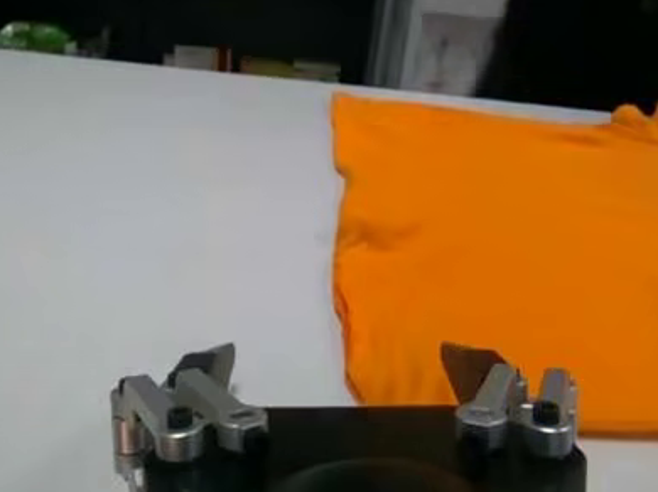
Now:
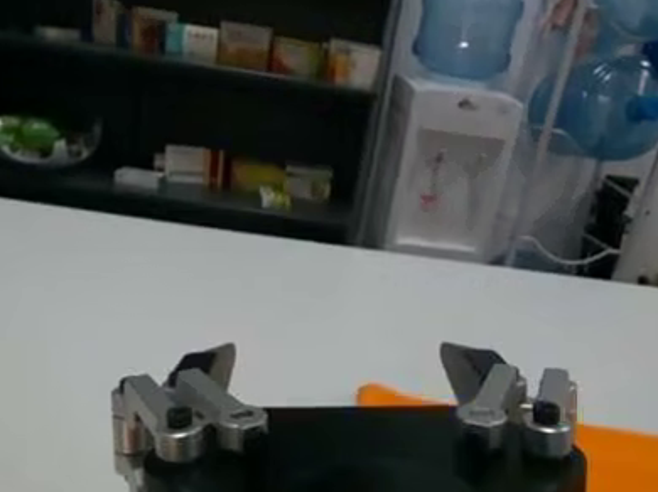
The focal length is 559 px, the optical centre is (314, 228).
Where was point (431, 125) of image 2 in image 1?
[435, 8]
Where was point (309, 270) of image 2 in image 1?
[307, 100]
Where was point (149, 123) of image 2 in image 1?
[156, 25]
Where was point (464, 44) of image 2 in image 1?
out of view
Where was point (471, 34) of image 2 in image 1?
out of view
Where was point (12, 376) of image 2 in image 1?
[47, 158]
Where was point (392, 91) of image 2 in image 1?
out of view
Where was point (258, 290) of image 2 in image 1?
[260, 111]
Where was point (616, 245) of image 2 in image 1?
hidden
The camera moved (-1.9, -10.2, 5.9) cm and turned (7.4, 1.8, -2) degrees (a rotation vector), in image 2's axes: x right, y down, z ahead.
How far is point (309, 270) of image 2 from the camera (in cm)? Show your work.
Match in image 1: (307, 100)
Lens distortion: small
Corrected for the turn = (307, 100) rotated by (-7.4, -1.8, 2) degrees = (293, 174)
Disparity in y = 174 - 270 = -96 px
Pixels from centre = 174 - 228 = -54 px
Depth = (focal length * move down - pixels from centre * move ahead) / disparity = (559 * (-10.2) - (-54) * 5.9) / (-96) = (-5701.8 - (-318.6)) / (-96) = -5383.2 / (-96) = 56.1 cm
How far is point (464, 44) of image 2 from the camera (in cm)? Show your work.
Match in image 1: out of view, so can't triangulate
Depth by eye ≈ 144.8 cm
